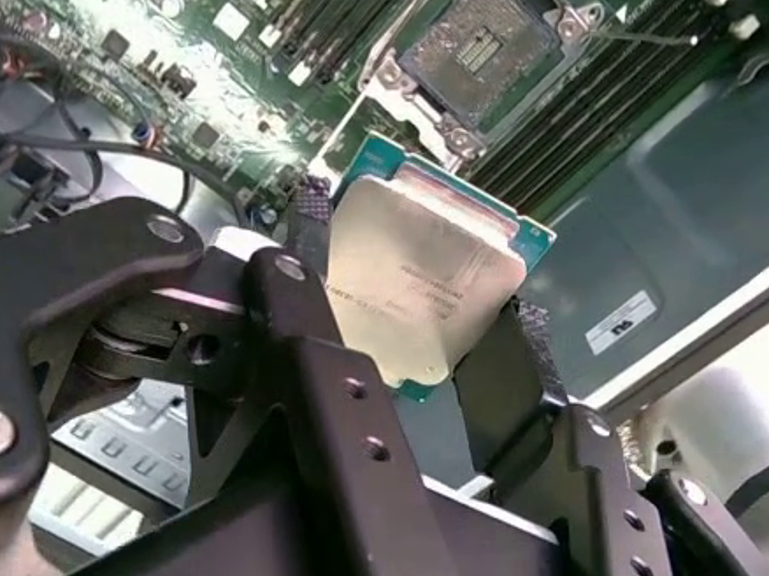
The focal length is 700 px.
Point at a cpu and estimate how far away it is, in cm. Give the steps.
Pixel: (418, 274)
Opposite edges: (328, 221), (491, 321)
Span in pixels = √((491 - 328)² + (321 - 221)²) = 191 px
Physical span ≈ 4.2 cm
Depth = focal length × physical span / span in pixels = 700 × 4.2 / 191 = 15.4 cm
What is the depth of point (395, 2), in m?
0.316
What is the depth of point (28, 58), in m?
0.331
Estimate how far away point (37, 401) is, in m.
0.068
